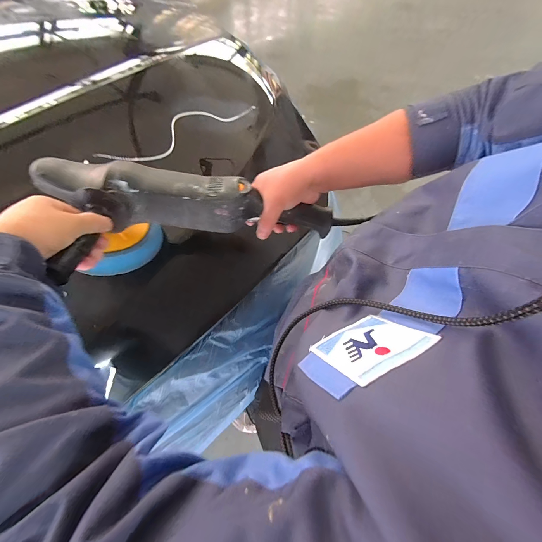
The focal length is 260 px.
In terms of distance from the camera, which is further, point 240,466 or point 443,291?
point 443,291

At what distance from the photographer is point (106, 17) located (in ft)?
2.614

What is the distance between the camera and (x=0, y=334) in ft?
0.593

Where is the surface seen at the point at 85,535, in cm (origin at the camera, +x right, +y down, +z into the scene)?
(-8.3, 11.9, 11.9)

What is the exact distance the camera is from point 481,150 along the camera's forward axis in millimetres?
296

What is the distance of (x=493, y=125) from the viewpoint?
272 mm

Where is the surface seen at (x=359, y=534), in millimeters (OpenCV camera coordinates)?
(37, 109, 109)

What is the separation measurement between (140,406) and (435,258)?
46.8cm

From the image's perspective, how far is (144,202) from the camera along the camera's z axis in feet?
1.181

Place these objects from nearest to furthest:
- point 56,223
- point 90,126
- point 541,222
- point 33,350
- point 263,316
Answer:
point 541,222 < point 33,350 < point 56,223 < point 263,316 < point 90,126

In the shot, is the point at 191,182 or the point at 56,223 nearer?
the point at 56,223

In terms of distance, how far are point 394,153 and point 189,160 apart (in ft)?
1.872

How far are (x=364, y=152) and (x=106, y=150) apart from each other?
3.814ft

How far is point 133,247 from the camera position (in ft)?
1.371

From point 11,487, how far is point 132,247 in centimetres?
32.7

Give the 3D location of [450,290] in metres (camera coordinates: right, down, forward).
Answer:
(0.125, 0.014, 0.185)

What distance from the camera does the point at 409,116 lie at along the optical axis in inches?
12.42

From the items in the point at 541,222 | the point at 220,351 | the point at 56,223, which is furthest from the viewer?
the point at 220,351

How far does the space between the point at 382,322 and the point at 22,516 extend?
0.775 feet

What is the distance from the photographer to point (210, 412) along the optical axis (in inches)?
20.66

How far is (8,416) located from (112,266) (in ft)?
0.898

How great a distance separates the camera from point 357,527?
11.1 centimetres

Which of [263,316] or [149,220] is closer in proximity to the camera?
[149,220]
